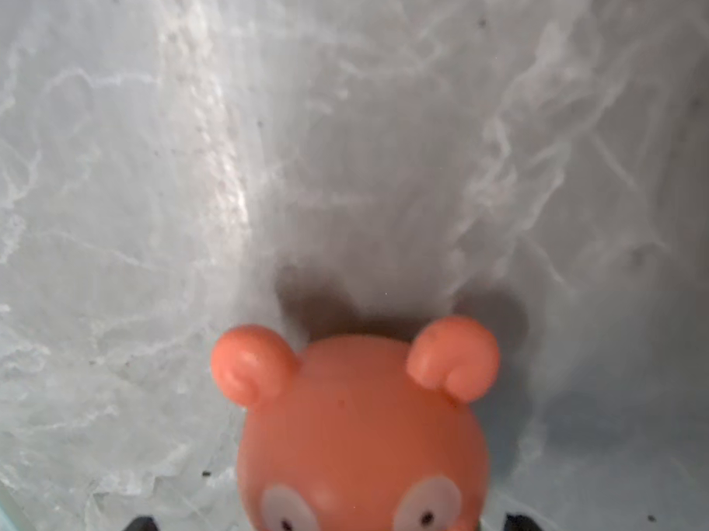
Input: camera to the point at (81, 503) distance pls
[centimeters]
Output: 15.3 centimeters
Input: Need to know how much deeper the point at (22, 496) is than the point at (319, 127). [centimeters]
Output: 7.5 centimeters
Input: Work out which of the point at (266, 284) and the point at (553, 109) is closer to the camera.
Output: the point at (553, 109)
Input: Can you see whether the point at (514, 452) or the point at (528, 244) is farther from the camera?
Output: the point at (514, 452)
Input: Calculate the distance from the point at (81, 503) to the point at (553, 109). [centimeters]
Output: 15.9 centimeters
